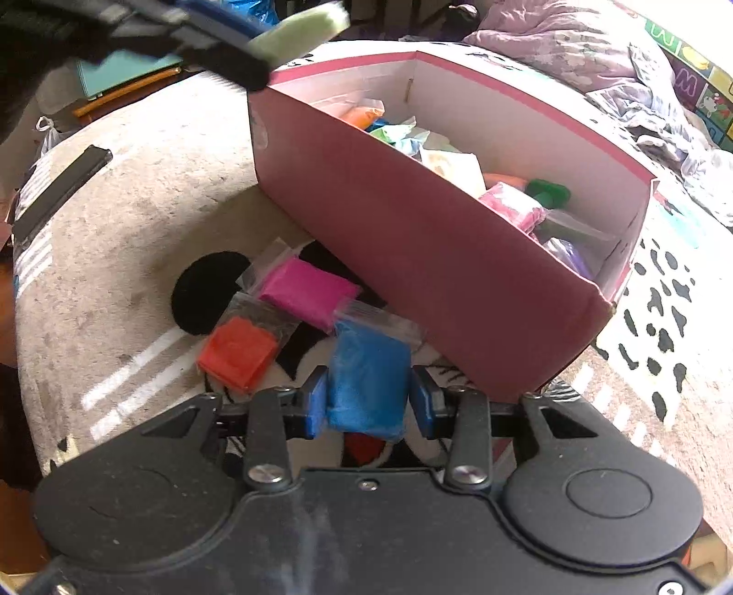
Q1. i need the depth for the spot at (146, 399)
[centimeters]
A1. Estimated at 16.9 centimeters.

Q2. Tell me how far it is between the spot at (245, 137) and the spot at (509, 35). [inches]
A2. It comes to 38.3 inches.

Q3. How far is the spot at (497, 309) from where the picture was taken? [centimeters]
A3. That's 14.9 centimeters.

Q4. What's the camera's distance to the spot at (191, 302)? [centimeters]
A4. About 20.9 centimeters from the camera.

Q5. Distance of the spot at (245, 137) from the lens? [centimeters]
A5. The depth is 33.6 centimeters.

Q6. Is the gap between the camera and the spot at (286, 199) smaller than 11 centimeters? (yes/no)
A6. No

